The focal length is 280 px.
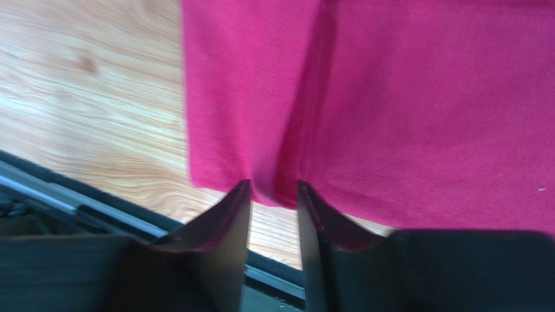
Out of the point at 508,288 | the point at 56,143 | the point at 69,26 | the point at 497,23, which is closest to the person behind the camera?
the point at 508,288

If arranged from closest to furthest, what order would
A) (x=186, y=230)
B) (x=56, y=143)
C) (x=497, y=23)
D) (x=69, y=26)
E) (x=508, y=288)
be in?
(x=508, y=288)
(x=186, y=230)
(x=497, y=23)
(x=69, y=26)
(x=56, y=143)

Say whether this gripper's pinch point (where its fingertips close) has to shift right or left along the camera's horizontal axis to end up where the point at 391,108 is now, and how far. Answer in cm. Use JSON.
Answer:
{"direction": "right", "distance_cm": 5.9}

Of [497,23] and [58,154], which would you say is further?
[58,154]

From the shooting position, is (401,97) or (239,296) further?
(401,97)

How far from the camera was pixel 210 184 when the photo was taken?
0.20 metres

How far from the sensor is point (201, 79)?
0.567 feet

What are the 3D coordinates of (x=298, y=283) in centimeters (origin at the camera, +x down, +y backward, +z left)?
(10.5, -22.8, -2.0)

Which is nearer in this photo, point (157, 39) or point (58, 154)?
point (157, 39)

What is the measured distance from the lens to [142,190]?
0.784 feet

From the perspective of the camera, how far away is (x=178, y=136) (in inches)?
7.93

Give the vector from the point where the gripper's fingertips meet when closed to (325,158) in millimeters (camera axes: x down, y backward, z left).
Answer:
(-15, -12, -31)

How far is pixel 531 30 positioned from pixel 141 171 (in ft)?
0.82

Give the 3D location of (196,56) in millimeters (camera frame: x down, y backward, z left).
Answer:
(-60, -169, 47)

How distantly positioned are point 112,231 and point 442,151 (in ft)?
0.96

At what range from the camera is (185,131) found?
0.648 feet

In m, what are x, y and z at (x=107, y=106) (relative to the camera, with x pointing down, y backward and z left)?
(-0.038, -0.216, 0.130)

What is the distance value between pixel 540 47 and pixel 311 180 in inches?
4.58

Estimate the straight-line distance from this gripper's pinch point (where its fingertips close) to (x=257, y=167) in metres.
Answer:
0.03

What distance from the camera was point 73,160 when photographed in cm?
26.0

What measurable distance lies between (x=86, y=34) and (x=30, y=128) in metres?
0.14

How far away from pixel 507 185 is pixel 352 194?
2.87 inches

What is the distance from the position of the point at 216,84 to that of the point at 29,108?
0.21 meters

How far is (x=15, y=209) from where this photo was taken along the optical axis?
306 mm

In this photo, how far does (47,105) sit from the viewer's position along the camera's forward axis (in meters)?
0.24

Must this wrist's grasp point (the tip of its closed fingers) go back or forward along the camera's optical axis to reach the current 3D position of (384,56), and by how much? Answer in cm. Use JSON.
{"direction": "back", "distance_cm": 1.9}

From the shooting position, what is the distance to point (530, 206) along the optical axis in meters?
0.13
